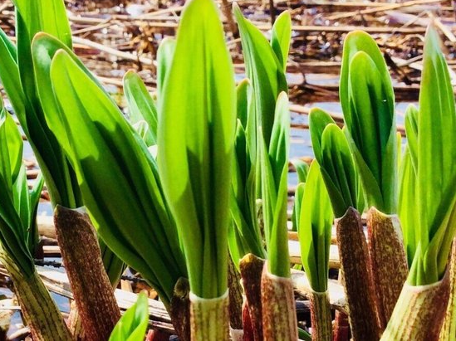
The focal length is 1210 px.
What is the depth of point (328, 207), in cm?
56.6
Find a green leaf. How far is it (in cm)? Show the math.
Pixel: (120, 172)
Edge pixels: (58, 53), (168, 304)
Size in pixels = √((168 - 58)² + (304 - 53)²) = 274 px
Physical size ≈ 11.1 cm
Distance = focal length · physical size / size in pixels = 1210 · 11.1 / 274 = 49.0 cm
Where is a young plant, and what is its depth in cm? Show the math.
Pixel: (374, 161)
Edge pixels: (359, 31), (386, 323)
Size in pixels = √((386 - 359)² + (323 - 31)²) = 293 px
Physical size ≈ 13.0 cm
Distance = focal length · physical size / size in pixels = 1210 · 13.0 / 293 = 53.7 cm
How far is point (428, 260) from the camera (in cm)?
46.2
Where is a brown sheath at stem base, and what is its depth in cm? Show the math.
Pixel: (382, 259)
Edge pixels: (383, 213), (386, 325)
Size in pixels = √((386 - 383)² + (325 - 213)²) = 112 px
Physical size ≈ 5.0 cm
Distance = focal length · physical size / size in pixels = 1210 · 5.0 / 112 = 54.0 cm
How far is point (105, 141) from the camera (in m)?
0.482
